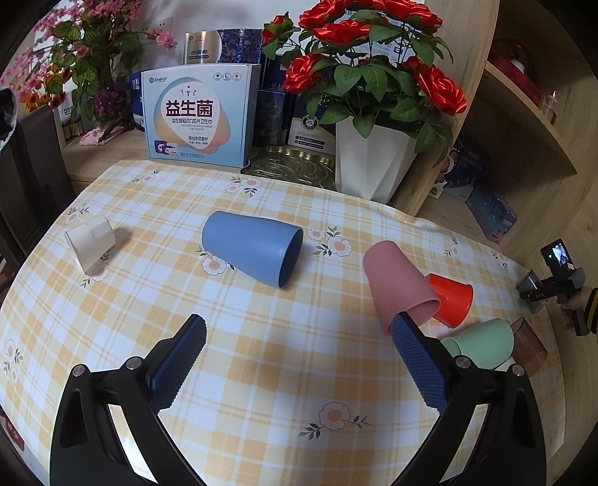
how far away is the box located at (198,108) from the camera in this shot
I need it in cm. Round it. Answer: It's roughly 39cm from the lens.
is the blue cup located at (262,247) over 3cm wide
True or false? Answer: true
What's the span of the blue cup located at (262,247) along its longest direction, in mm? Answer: Estimated 117mm.
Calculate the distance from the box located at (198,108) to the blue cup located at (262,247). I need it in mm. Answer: Somewhere around 376mm.
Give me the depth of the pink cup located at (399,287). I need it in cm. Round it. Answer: Maybe 23cm.
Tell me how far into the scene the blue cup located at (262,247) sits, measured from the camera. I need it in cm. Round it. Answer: The camera is 23cm from the blue cup located at (262,247).
